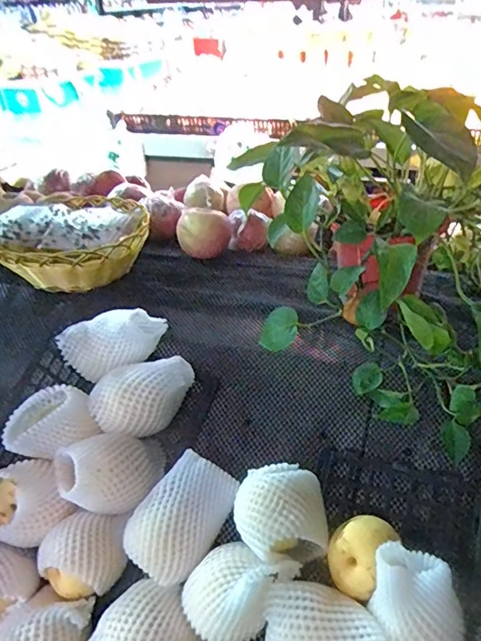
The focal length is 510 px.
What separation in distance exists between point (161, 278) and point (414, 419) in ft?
1.680

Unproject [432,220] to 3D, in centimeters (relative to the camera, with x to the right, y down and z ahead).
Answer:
(20.5, -10.6, 53.1)

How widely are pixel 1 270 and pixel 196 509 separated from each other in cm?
65.4

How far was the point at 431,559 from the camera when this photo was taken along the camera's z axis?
1.465ft

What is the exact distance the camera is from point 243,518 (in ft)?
1.687

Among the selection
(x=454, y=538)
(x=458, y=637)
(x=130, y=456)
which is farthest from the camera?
(x=130, y=456)

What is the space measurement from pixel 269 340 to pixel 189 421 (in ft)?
0.510

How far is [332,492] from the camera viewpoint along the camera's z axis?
577 mm

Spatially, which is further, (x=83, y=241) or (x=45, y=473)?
(x=83, y=241)

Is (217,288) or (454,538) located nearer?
(454,538)

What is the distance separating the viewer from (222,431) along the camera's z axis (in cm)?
66.4

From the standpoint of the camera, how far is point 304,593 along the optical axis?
0.451m

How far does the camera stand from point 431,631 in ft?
1.363

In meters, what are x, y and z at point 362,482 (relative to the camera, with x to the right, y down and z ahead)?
(0.146, 0.195, 0.579)

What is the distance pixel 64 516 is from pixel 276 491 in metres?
0.253

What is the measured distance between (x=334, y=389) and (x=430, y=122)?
0.338 metres

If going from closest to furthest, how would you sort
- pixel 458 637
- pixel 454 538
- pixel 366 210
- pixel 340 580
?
1. pixel 458 637
2. pixel 340 580
3. pixel 454 538
4. pixel 366 210

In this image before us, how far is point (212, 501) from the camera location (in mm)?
556

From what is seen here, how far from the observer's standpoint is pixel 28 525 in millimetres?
573

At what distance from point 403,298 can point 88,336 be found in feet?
1.313

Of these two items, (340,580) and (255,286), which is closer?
(340,580)

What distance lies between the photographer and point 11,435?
59.9cm

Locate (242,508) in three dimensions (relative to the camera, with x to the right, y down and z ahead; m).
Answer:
(0.002, 0.200, 0.523)
